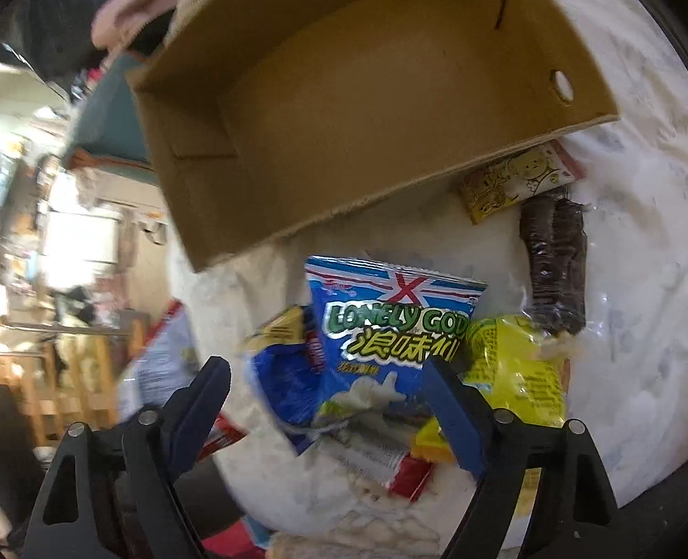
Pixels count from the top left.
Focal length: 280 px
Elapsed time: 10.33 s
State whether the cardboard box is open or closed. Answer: The cardboard box is open.
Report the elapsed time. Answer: The elapsed time is 10.33 s.
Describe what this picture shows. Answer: A two-fingered gripper is over several packaged snacks lying on a pale, wrinkled surface next to a brown cardboard box, with a blurry room in the background.
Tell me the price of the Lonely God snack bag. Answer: Can't tell from the photo.
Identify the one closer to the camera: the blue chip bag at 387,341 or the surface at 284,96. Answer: blue chip bag at 387,341
